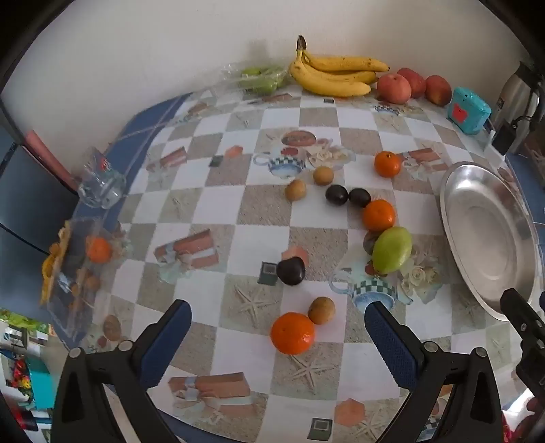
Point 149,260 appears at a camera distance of 0.257 m.
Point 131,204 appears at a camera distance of 0.312 m.
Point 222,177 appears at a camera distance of 0.292 m.
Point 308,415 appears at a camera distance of 0.151 m.
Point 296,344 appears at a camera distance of 0.161 m.
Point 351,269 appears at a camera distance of 0.210 m.
